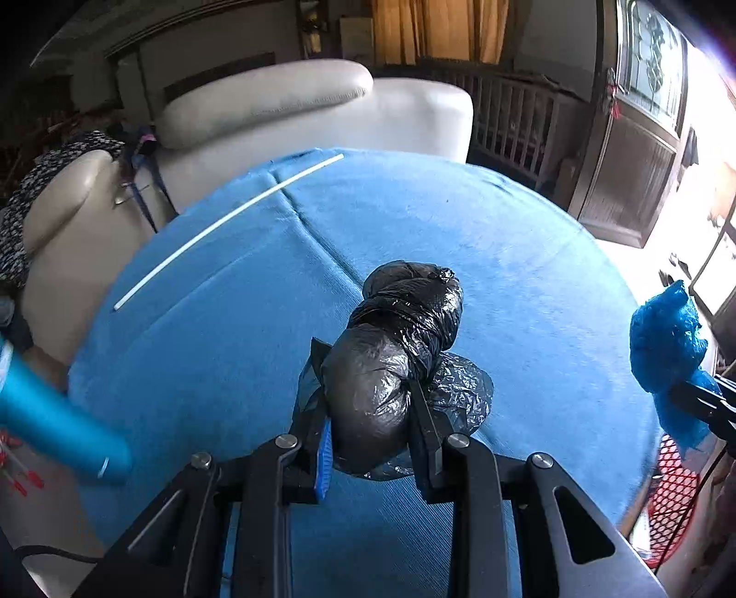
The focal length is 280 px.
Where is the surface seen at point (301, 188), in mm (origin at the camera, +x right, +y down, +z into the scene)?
(-123, -238, 482)

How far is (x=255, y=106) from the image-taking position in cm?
44.3

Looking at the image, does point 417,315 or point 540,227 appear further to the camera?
point 540,227

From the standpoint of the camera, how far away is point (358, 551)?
15.0 cm

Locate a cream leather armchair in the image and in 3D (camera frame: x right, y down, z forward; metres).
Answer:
[285, 110], at (-0.181, -0.457, 0.486)

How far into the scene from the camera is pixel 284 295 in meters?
0.309

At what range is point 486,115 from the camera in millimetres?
1565

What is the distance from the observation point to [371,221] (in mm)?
396

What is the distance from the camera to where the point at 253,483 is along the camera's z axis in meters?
0.060

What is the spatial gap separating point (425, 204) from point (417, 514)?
421 millimetres

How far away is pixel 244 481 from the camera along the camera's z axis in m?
0.061

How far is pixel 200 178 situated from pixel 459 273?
596 mm

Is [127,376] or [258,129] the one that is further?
[258,129]

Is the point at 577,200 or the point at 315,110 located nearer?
the point at 315,110

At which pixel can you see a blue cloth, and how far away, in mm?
(528, 284), 307 mm

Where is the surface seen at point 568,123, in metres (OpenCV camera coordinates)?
(1.265, -1.211, 1.112)

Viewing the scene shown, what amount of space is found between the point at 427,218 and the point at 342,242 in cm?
13.6

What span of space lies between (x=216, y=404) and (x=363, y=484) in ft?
0.492

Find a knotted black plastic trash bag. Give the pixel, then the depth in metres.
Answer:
(391, 367), 0.109 metres

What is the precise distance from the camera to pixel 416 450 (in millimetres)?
87
